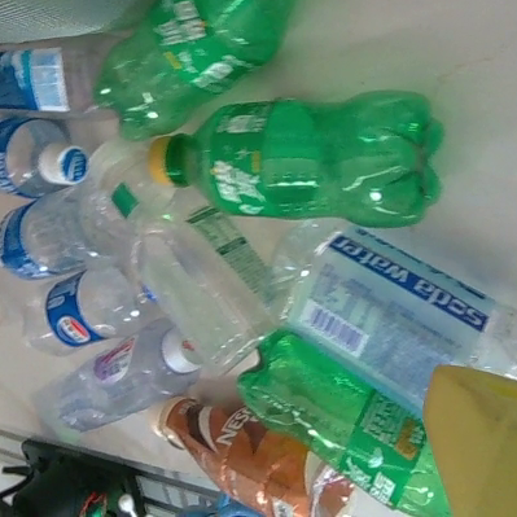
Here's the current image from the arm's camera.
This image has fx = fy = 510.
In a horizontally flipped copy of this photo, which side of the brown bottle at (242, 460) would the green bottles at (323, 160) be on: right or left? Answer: left
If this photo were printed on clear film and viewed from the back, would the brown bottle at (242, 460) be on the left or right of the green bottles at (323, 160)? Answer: right
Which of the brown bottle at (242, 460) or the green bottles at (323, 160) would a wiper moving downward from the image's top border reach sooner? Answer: the green bottles
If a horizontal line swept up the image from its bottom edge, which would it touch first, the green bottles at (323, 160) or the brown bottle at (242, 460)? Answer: the brown bottle
